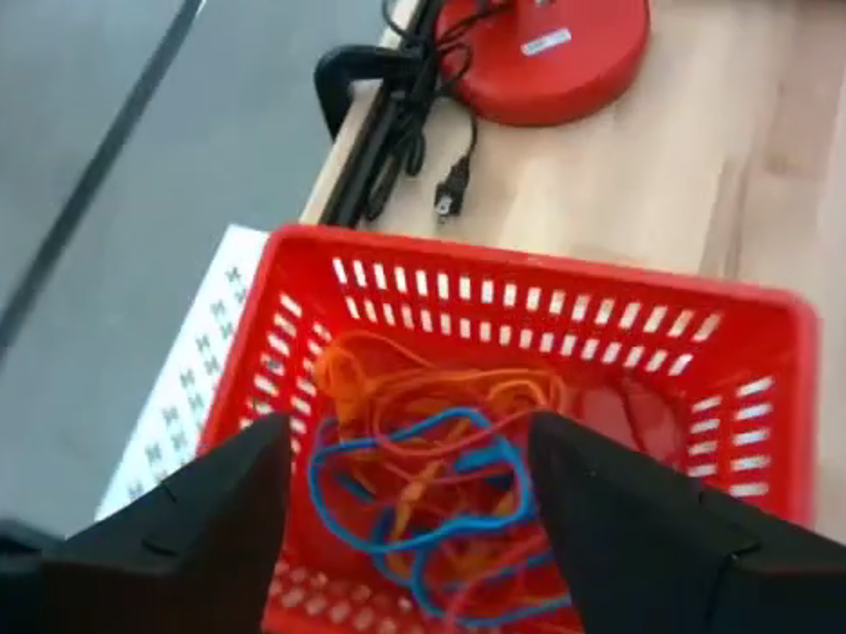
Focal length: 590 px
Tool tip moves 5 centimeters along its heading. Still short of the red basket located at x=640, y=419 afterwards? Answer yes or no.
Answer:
yes
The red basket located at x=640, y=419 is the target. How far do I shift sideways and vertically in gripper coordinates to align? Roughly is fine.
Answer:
right: 8 centimeters, down: 4 centimeters
